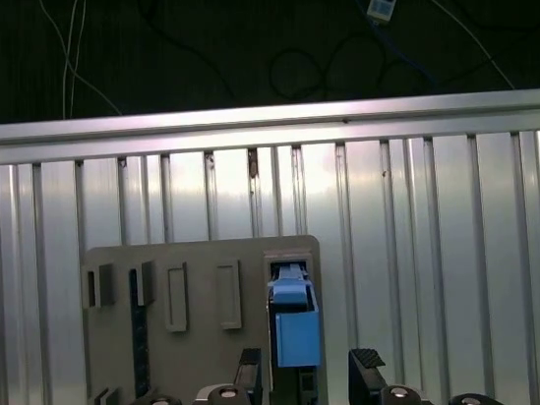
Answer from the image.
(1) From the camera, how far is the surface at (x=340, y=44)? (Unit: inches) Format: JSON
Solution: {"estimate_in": 47.3}
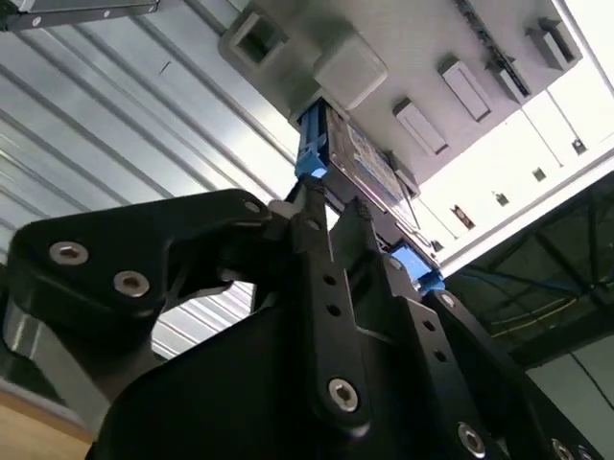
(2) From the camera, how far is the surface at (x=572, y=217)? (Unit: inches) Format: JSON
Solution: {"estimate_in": 50.0}
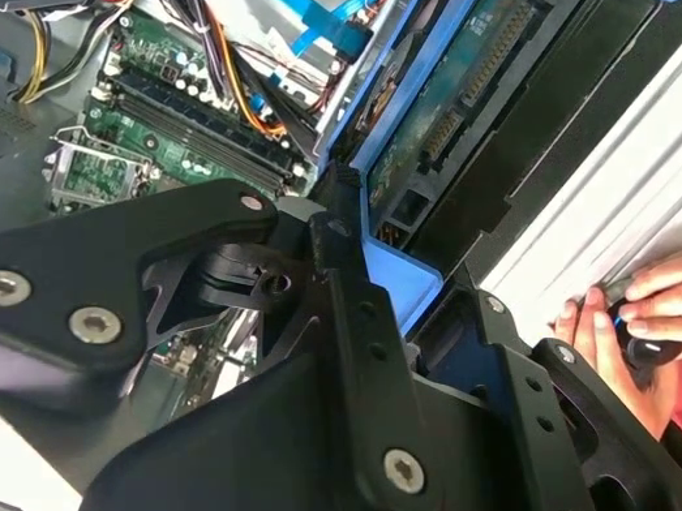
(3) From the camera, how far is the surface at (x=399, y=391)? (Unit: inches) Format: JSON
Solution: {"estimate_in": 2.9}
